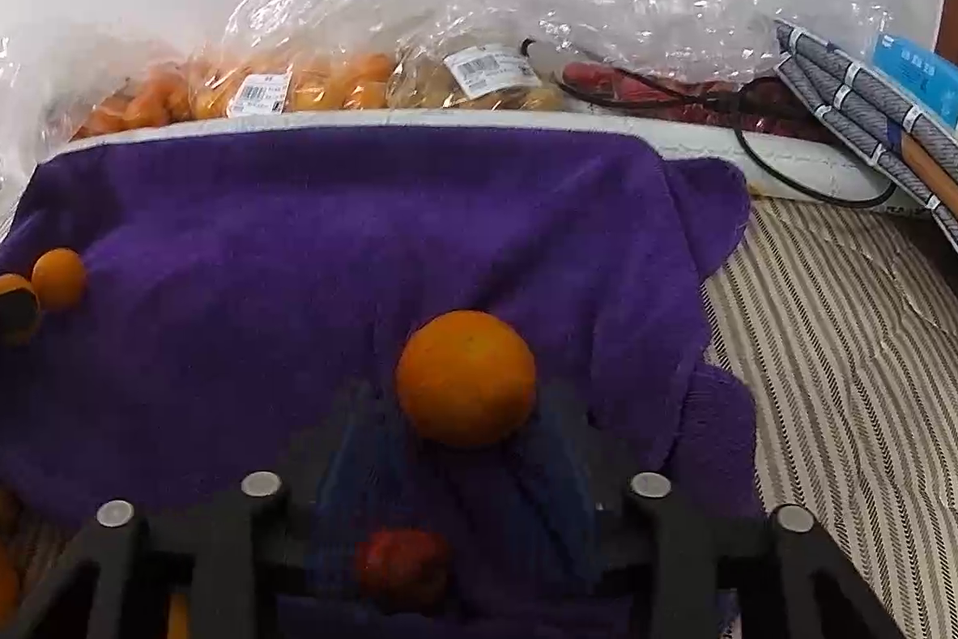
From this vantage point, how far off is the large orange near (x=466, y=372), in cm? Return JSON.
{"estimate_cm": 13.1}
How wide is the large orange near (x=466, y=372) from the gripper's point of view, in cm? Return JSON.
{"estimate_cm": 3.9}
